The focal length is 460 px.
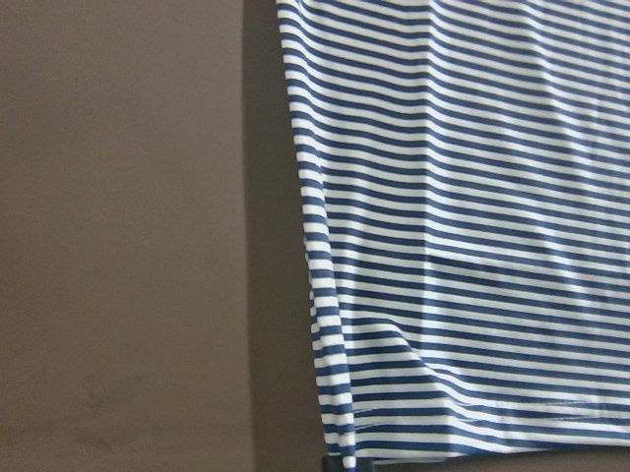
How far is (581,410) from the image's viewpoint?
0.216m

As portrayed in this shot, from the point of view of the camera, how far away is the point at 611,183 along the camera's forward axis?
240 mm

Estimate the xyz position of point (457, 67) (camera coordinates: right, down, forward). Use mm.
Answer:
(72, -88, 234)

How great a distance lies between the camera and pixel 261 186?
0.629 ft

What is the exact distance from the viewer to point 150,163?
184mm

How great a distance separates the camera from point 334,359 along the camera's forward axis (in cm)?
16.9

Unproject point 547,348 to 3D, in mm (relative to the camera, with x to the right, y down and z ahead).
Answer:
(111, 53, 218)

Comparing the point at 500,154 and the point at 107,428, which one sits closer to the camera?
the point at 107,428

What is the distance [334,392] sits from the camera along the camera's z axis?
167mm

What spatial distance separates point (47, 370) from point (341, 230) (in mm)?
127

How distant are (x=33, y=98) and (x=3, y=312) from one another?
0.083 meters

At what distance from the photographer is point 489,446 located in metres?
0.201

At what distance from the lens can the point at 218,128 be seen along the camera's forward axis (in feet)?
0.624

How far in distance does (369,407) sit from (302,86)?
0.459 ft

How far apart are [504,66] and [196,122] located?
162 mm

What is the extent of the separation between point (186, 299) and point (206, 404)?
0.042 metres

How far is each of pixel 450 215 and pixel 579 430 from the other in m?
0.117

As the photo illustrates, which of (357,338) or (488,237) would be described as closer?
(357,338)

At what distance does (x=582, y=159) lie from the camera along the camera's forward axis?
239 millimetres

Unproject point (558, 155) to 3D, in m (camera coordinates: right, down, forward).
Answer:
(0.126, -0.043, 0.236)

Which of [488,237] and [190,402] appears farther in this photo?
[488,237]
